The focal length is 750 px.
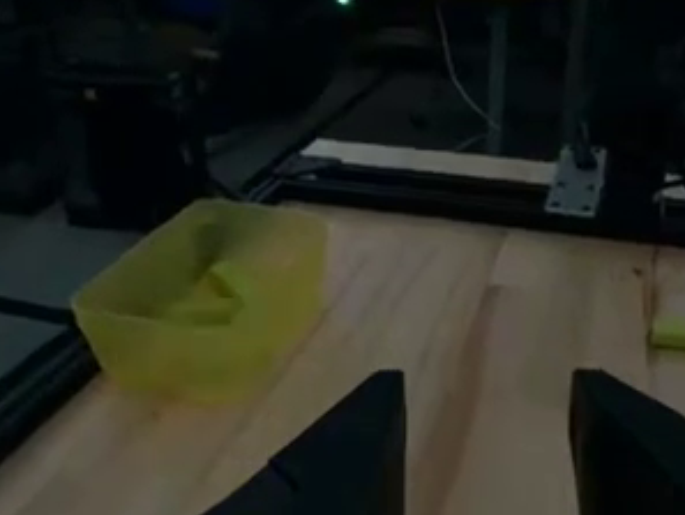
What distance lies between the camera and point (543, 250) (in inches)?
27.35

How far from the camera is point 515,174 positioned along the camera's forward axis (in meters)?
0.85

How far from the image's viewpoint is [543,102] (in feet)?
9.96

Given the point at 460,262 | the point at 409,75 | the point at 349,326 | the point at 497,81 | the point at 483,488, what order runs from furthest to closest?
the point at 409,75 → the point at 497,81 → the point at 460,262 → the point at 349,326 → the point at 483,488

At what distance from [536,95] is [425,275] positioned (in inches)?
100.81

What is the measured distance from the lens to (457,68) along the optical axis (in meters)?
3.20

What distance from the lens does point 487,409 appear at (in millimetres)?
503

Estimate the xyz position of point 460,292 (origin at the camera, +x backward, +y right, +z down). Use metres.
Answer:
(-0.640, 0.103, 0.030)

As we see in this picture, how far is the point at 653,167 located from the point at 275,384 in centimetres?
42.2

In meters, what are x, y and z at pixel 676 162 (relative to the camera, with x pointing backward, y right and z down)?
(-0.685, 0.319, -0.091)

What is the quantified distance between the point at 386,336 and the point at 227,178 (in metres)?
2.41

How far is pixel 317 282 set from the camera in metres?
0.63

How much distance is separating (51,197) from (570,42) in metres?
1.94

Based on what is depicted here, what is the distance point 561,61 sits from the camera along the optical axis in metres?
2.88

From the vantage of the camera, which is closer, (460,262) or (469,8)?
(460,262)

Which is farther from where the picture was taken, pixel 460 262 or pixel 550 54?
pixel 550 54

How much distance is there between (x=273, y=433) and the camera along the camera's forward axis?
49.8 centimetres

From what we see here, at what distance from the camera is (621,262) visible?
66.8 centimetres

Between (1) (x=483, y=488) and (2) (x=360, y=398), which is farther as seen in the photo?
(1) (x=483, y=488)

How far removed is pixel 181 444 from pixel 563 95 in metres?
2.71

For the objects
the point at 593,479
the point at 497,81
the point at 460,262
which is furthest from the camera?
the point at 497,81

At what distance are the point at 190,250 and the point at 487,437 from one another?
0.31m

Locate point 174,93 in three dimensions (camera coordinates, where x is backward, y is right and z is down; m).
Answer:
(-2.429, -0.523, -0.514)
